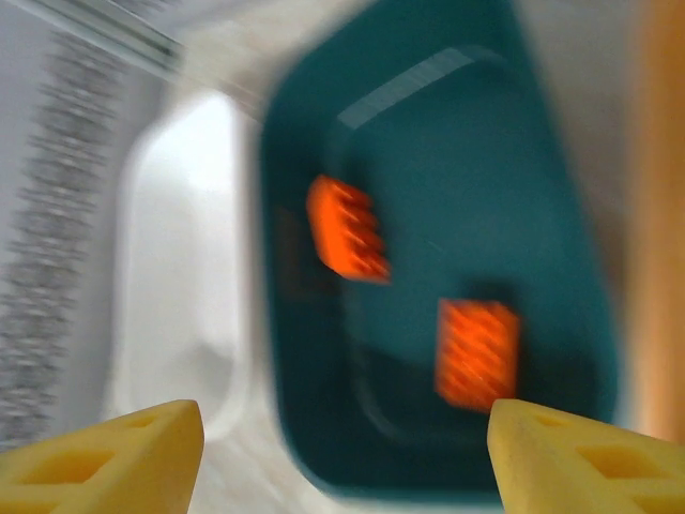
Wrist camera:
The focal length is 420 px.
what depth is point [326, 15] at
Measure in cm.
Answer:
roughly 33.4 cm
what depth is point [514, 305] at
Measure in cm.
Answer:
roughly 21.1 cm
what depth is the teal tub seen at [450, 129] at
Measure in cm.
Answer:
roughly 24.6 cm
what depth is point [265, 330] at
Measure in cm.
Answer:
roughly 23.4 cm
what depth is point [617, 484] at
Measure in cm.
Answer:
roughly 5.9 cm
